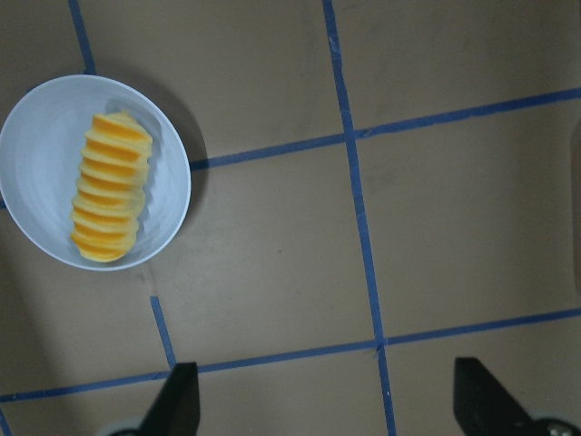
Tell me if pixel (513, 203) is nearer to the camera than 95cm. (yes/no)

yes

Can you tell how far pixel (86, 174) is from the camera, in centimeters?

Approximately 41.0cm.

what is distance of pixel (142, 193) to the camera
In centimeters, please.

Around 44.4cm.

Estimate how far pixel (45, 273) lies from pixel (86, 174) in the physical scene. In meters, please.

Estimated: 0.154m.

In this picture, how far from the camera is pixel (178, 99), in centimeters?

It's roughly 43.0cm from the lens.

